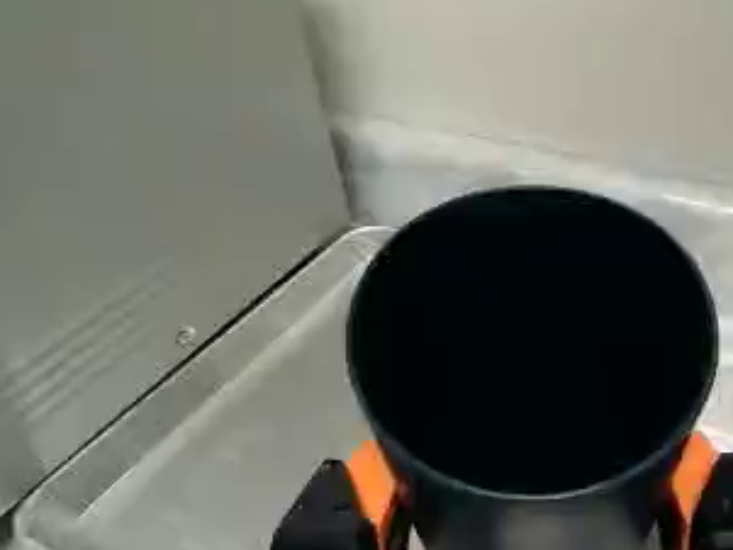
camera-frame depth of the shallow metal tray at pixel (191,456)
38.5 centimetres
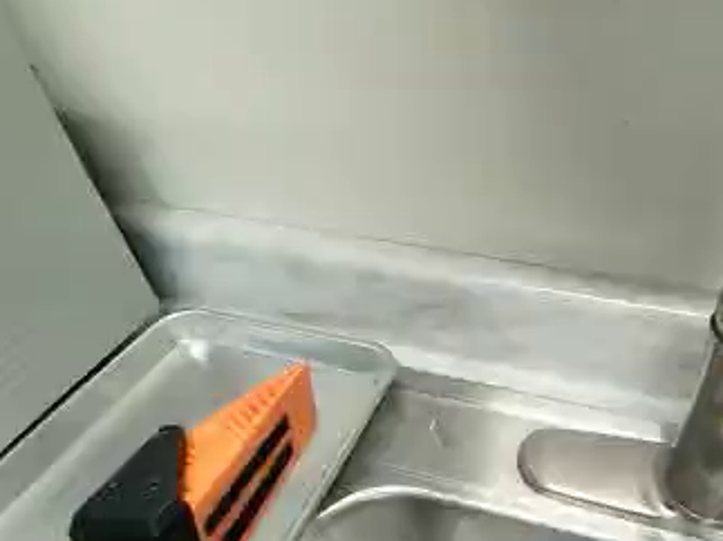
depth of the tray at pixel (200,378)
51.3 centimetres
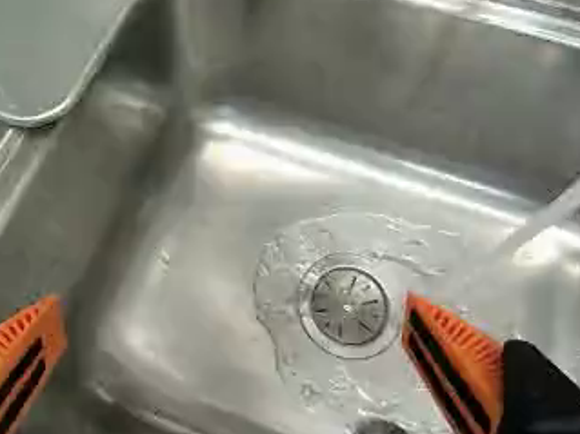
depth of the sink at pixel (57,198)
28.9 centimetres
